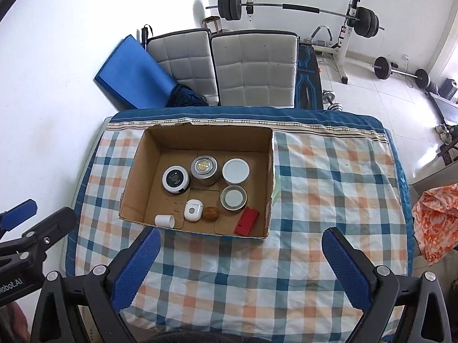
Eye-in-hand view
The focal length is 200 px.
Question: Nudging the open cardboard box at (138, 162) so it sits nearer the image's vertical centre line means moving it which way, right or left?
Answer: right

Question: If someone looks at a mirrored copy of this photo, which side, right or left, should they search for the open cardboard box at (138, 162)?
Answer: right

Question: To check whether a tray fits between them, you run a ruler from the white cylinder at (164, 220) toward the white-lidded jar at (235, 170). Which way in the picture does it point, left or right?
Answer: right

